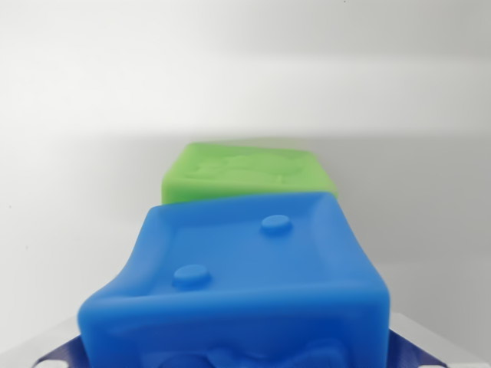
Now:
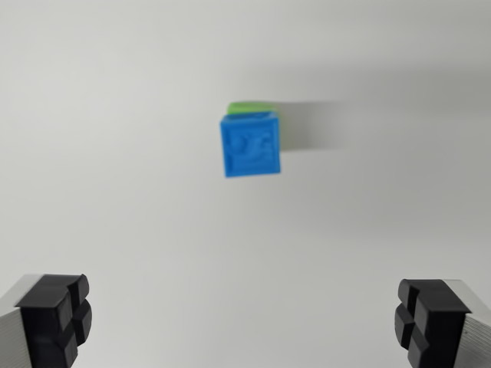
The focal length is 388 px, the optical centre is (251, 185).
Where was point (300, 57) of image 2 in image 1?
[391, 12]
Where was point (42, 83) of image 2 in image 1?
out of view
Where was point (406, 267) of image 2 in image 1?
out of view
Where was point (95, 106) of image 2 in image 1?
out of view
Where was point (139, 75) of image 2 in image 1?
out of view
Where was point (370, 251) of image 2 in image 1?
out of view
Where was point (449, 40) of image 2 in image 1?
out of view
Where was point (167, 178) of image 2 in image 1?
[34, 331]
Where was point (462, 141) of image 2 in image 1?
out of view
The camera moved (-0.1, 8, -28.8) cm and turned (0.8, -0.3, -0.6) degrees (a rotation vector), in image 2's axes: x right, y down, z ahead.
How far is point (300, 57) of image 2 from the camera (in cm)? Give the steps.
Match in image 1: (391, 12)
Lens distortion: small
Corrected for the turn = (391, 12) rotated by (-0.8, 0.3, 0.6) degrees = (394, 20)
Shift in x = 394 − 300 = 94 px
Pixels from centre = 394 − 251 = 143 px
Depth = (focal length × move right − pixels from centre × move ahead) ÷ shift = (388 × (-0.1) − 143 × (-28.8)) ÷ 94 = (-38.8 − (-4118.4)) ÷ 94 = 4079.6 ÷ 94 = 43.4 cm
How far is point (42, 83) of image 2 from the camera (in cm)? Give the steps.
Match in image 1: out of view, so can't triangulate
Estimated depth ≈ 44.4 cm
